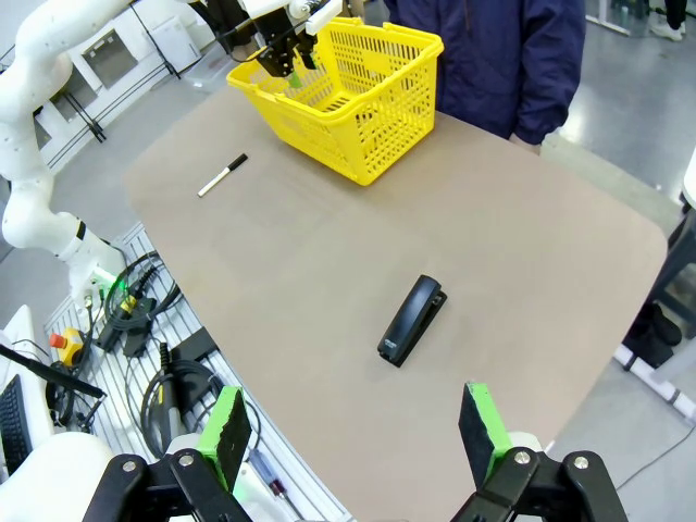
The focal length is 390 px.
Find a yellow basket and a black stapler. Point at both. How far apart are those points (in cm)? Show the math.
Yellow basket: pixel (361, 109), depth: about 51.9 cm
Black stapler: pixel (426, 298), depth: about 48.3 cm
Difference in the image plane: about 27.1 cm
Depth difference = 51.9 - 48.3 = 3.6 cm
Distance = sqrt(difference in the image plane^2 + depth difference^2) = sqrt(27.1^2 + 3.6^2) = 27.3 cm
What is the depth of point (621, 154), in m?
1.63
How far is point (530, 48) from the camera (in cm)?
60.1
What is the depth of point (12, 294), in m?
2.65
